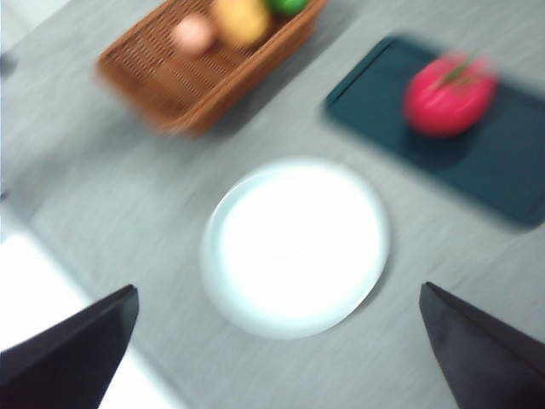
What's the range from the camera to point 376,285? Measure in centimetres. 37.2 centimetres.
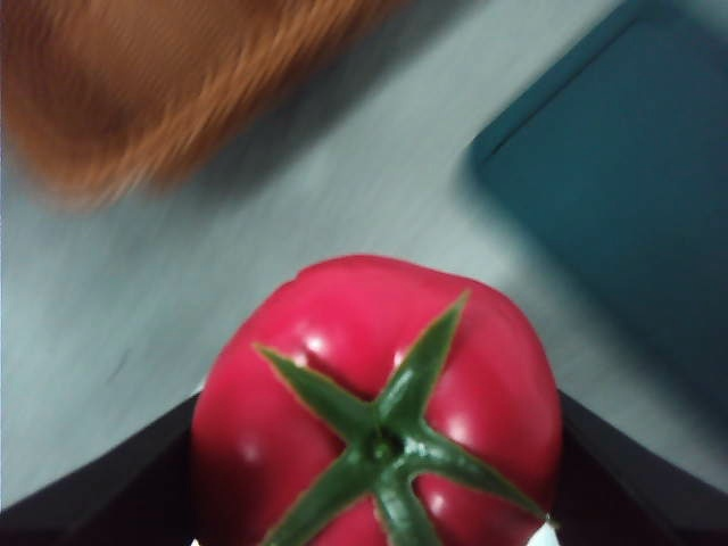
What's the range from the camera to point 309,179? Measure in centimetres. 26.4 centimetres.
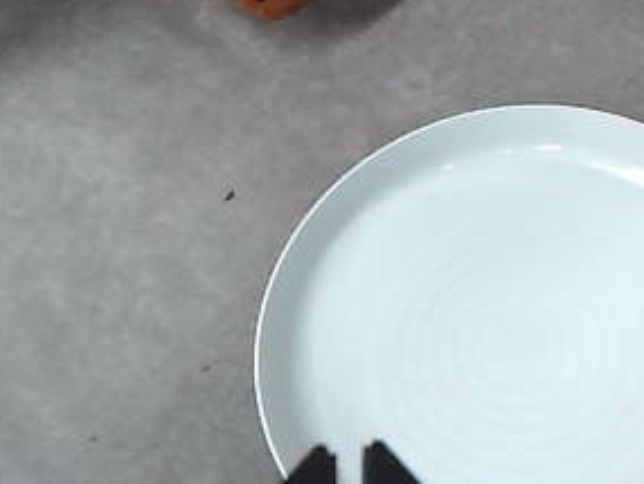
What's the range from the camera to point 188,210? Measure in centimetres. 42.8 centimetres.
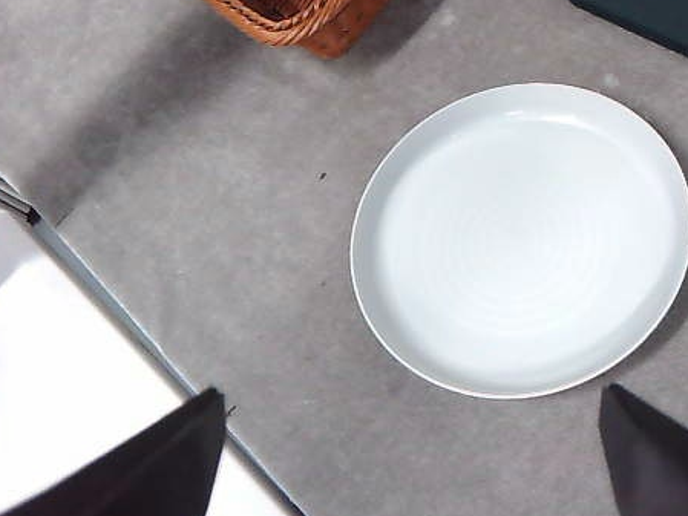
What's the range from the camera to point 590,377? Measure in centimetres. 32.0 centimetres.
